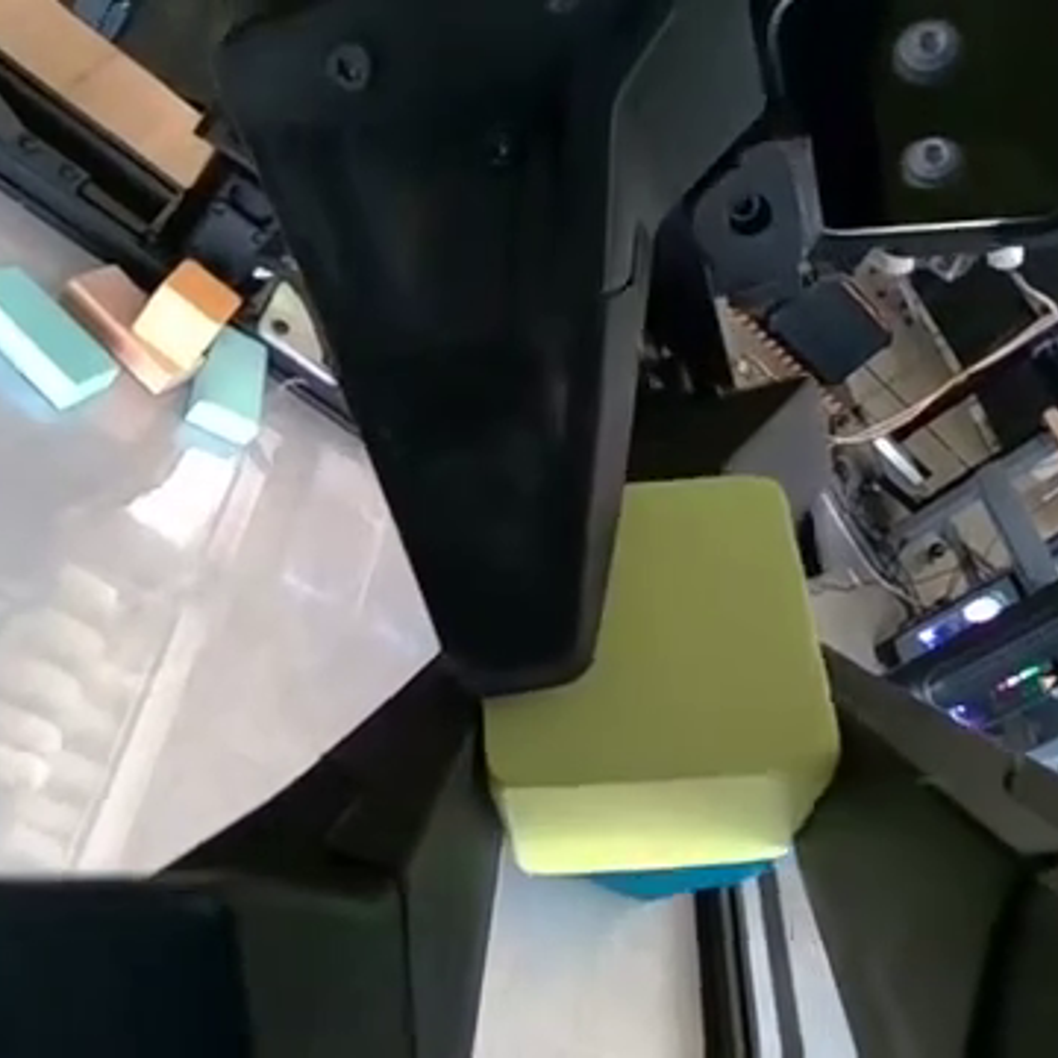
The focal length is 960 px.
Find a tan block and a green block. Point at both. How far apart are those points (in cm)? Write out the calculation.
Tan block: pixel (104, 298), depth ≈ 42.7 cm
Green block: pixel (7, 307), depth ≈ 38.5 cm
Offset across the image ≈ 2.5 cm
Depth offset = 42.7 - 38.5 = 4.2 cm
Distance = sqrt(offset across the image^2 + depth offset^2) = sqrt(2.5^2 + 4.2^2) = 4.9 cm
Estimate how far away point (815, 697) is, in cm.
8.2
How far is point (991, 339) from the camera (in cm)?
443.6
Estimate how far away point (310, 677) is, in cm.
40.3
